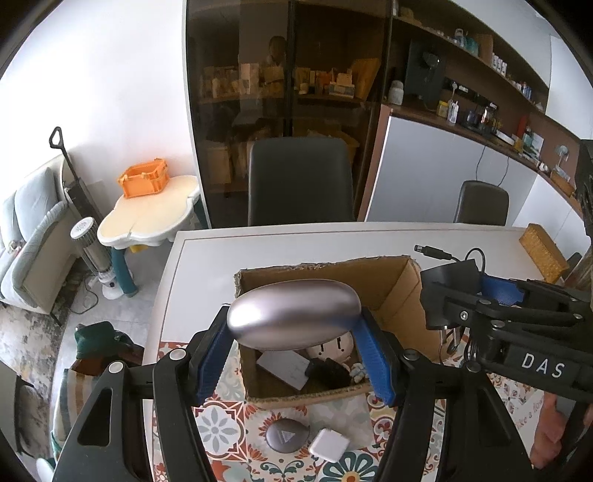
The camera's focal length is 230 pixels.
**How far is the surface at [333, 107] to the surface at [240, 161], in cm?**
53.7 cm

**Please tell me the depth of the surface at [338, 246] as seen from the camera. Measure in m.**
0.513 m

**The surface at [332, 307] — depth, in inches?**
3.6 in

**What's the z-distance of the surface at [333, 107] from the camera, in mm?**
923 mm

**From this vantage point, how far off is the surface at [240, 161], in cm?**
107.6 cm

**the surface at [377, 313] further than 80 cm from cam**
no

